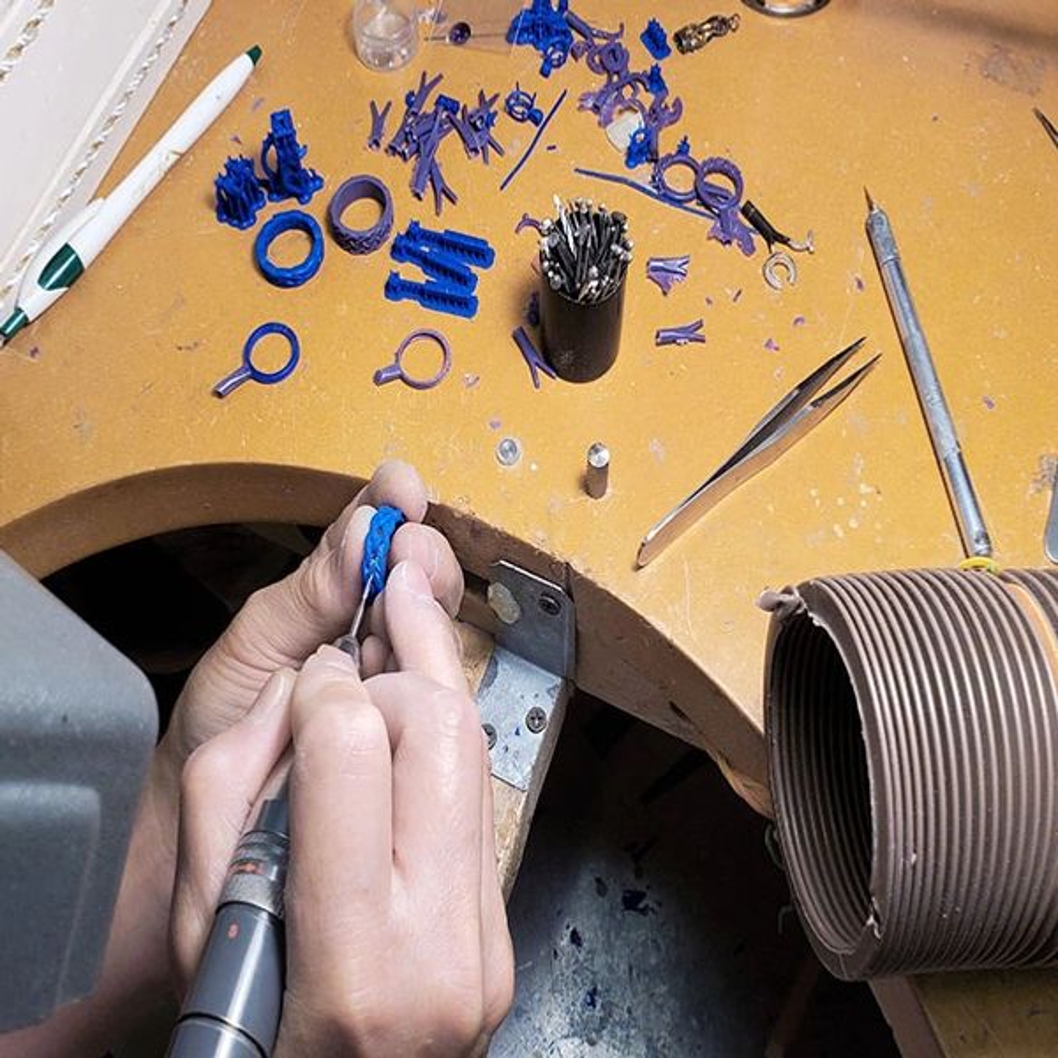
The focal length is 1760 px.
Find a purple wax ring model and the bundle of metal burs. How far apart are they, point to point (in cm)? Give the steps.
Purple wax ring model: pixel (355, 196), depth ≈ 66.3 cm
Bundle of metal burs: pixel (584, 251), depth ≈ 59.1 cm
Difference in the image plane ≈ 9.0 cm
Depth difference = 66.3 − 59.1 = 7.2 cm
Straight-line distance = √(difference in the image plane² + depth difference²) = √(9.0² + 7.2²) = 11.5 cm
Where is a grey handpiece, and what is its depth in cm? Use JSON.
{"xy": [240, 954], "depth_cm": 48.7}
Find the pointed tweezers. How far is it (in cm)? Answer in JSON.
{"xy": [760, 447], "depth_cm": 59.8}
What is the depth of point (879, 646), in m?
0.507
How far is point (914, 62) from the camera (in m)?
0.690
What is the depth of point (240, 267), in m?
0.650
